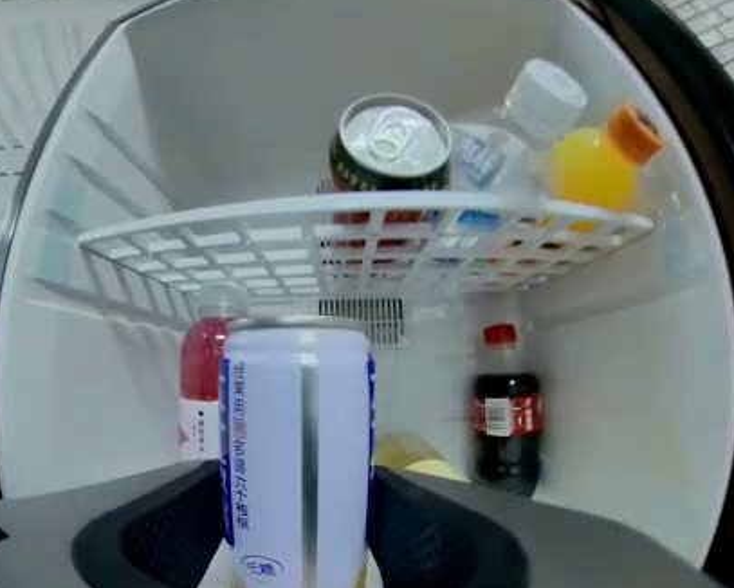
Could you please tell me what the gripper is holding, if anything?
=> The gripper appears to be holding a white and blue can with Chinese writing on it.
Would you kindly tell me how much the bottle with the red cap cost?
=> I'm sorry, but I can't tell its price from this photo.
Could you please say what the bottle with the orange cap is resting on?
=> It is resting on the white grid shelf, next to a clear bottle with a white cap.
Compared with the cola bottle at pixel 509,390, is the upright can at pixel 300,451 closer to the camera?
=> Yes.
